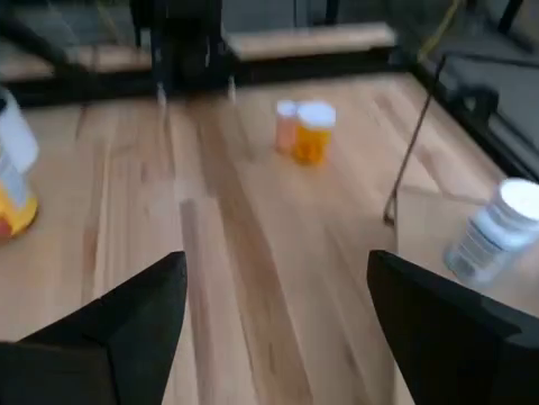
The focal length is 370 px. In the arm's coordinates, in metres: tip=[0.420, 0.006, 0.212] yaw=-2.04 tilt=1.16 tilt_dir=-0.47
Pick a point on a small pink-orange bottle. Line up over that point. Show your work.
Small pink-orange bottle: pixel (284, 106)
Where the gripper would land: below the image
Error right in the image ≈ 0.032 m
Error up in the image ≈ 0.330 m
Image right, in the arm's axes = (cos(yaw), sin(yaw)) = (cos(-2.04), sin(-2.04)) = (-0.452, -0.892)
Image up, in the arm's axes = (-sin(yaw), cos(yaw)) = (0.892, -0.452)
Move = error right * image right + error up * image up = 0.032 * (-0.452, -0.892) + 0.330 * (0.892, -0.452) = (0.280, -0.178) m
Goal = tip + move = (0.420, 0.006) + (0.280, -0.178) = (0.700, -0.172) m
Length of the move = sqrt(0.280^2 + (-0.178)^2) = 0.332 m
Lined up before the move (within 0.02 m)? 0.332 >= 0.02, so no
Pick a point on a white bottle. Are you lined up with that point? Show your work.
White bottle: pixel (517, 218)
Where the gripper would land: below the image
Error right in the image ≈ 0.172 m
Error up in the image ≈ 0.104 m
Image right, in the arm's axes = (cos(yaw), sin(yaw)) = (cos(-2.04), sin(-2.04)) = (-0.452, -0.892)
Image up, in the arm's axes = (-sin(yaw), cos(yaw)) = (0.892, -0.452)
Move = error right * image right + error up * image up = 0.172 * (-0.452, -0.892) + 0.104 * (0.892, -0.452) = (0.015, -0.200) m
Goal = tip + move = (0.420, 0.006) + (0.015, -0.200) = (0.435, -0.194) m
Length of the move = sqrt(0.015^2 + (-0.200)^2) = 0.201 m
Lined up (within 0.02 m)? 0.201 >= 0.02, so no
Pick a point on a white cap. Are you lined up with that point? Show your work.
White cap: pixel (314, 113)
Where the gripper would land: below the image
Error right in the image ≈ 0.066 m
Error up in the image ≈ 0.312 m
Image right, in the arm's axes = (cos(yaw), sin(yaw)) = (cos(-2.04), sin(-2.04)) = (-0.452, -0.892)
Image up, in the arm's axes = (-sin(yaw), cos(yaw)) = (0.892, -0.452)
Move = error right * image right + error up * image up = 0.066 * (-0.452, -0.892) + 0.312 * (0.892, -0.452) = (0.248, -0.200) m
Goal = tip + move = (0.420, 0.006) + (0.248, -0.200) = (0.668, -0.194) m
Length of the move = sqrt(0.248^2 + (-0.200)^2) = 0.319 m
Lined up (within 0.02 m)? 0.319 >= 0.02, so no
